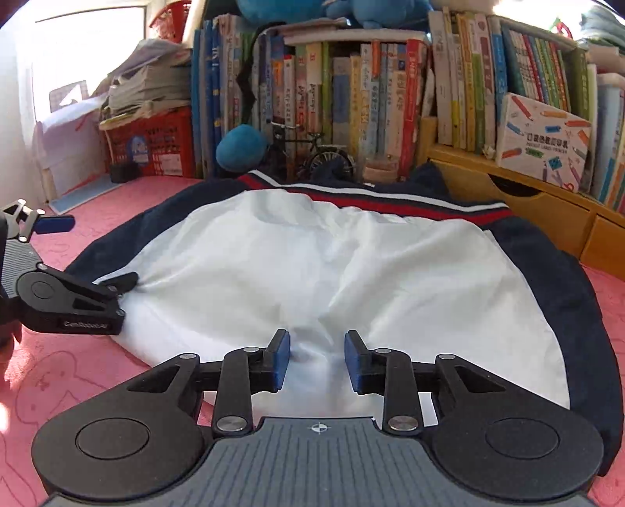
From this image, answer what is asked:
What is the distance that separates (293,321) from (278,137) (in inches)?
13.58

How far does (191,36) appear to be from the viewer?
33.2cm

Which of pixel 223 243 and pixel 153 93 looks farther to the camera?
pixel 153 93

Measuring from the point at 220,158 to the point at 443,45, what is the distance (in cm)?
36.4

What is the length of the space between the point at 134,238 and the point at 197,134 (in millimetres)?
252

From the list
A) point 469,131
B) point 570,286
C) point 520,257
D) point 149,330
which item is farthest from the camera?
point 469,131

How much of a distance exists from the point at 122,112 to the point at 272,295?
52.6 cm

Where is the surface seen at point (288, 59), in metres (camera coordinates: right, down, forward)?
(-0.044, -0.301, 0.342)

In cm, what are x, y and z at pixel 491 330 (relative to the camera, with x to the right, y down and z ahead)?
(11.0, 3.9, 16.2)

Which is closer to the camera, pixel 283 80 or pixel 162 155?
pixel 283 80

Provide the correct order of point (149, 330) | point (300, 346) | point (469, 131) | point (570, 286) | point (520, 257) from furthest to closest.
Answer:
point (469, 131) > point (520, 257) > point (570, 286) > point (149, 330) > point (300, 346)

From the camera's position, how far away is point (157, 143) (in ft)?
1.516

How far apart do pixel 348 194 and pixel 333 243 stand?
125 millimetres

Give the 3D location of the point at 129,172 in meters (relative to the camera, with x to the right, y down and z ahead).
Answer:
(-0.401, -0.205, 0.502)

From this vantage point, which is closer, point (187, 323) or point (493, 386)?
point (493, 386)

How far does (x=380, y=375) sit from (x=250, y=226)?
18.1cm

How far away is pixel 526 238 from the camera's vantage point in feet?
0.776

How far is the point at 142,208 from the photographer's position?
1.234 ft

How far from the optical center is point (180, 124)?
0.411 metres

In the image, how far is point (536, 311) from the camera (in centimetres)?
17.8

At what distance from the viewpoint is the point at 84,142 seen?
49.7 cm

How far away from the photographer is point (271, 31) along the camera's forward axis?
0.319 metres

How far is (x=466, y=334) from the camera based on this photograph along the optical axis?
0.499 ft
